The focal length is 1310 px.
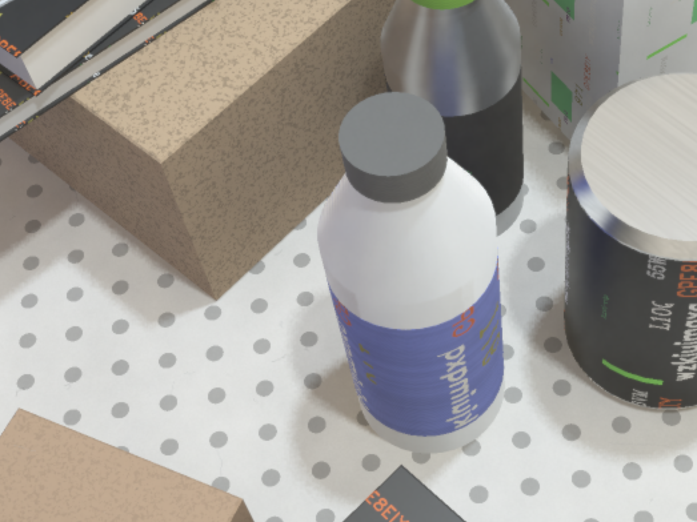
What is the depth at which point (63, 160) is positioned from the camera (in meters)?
0.55

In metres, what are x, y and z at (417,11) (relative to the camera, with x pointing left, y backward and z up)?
(-0.023, -0.437, 0.083)

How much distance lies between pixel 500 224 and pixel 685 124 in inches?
4.89

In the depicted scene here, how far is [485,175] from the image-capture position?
493mm

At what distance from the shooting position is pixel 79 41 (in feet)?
1.52

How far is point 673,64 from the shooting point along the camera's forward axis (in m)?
0.49

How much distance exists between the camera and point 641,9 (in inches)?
17.97

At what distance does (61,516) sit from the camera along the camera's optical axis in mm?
414

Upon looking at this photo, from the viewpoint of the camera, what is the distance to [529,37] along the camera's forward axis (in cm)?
53.4

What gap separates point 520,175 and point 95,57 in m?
0.17

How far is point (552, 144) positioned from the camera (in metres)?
0.55

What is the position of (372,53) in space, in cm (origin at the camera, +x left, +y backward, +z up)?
(-0.9, -51.6, 8.1)
